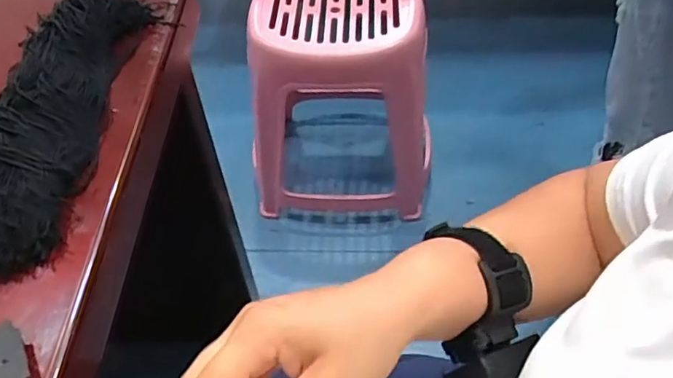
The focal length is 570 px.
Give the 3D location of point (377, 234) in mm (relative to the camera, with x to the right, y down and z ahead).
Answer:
(87, 96, 1219)

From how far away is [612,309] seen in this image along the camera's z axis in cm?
27.2

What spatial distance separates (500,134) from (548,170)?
0.15 m

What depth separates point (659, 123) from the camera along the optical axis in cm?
79.5

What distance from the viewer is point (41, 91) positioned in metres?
0.42

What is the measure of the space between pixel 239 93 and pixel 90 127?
1000 mm

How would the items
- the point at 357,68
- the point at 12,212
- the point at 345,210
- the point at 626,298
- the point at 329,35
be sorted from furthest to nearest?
the point at 345,210
the point at 329,35
the point at 357,68
the point at 12,212
the point at 626,298

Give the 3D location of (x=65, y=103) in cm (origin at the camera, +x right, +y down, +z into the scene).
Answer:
(-20.7, -6.5, 42.0)

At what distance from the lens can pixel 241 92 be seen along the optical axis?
140.8 cm

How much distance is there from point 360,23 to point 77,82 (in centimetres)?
70.6

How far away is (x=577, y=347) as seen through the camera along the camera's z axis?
0.919 feet

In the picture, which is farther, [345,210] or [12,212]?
[345,210]

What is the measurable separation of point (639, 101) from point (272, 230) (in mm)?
741

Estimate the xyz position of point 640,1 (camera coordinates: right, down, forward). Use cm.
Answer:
(38.2, -23.6, 71.7)

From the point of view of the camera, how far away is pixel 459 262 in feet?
1.09

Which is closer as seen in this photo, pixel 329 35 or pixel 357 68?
pixel 357 68

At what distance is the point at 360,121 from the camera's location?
1.43 m

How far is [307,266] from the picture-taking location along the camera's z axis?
1190mm

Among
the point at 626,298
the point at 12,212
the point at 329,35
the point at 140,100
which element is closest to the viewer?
the point at 626,298

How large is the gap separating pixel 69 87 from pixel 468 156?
42.10 inches

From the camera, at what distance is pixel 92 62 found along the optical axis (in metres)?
0.45

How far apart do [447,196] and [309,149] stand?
0.35 metres

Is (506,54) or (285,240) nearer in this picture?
(285,240)
